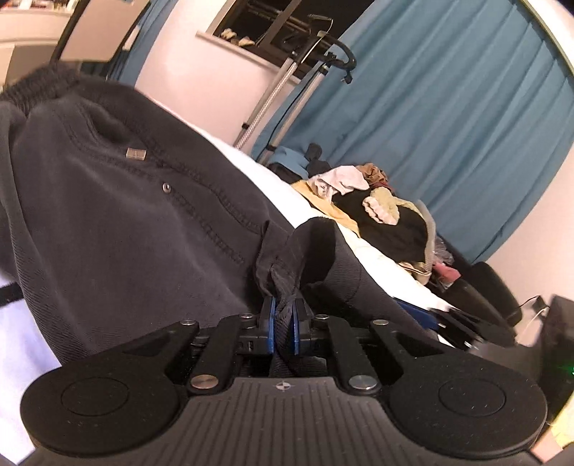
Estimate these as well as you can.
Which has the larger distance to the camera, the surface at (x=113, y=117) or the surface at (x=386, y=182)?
surface at (x=386, y=182)

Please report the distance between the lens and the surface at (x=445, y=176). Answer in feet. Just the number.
4.6

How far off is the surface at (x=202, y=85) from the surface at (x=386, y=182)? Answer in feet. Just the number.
4.0

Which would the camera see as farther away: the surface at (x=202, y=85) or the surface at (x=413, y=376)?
surface at (x=202, y=85)

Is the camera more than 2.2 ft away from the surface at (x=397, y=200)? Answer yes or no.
yes

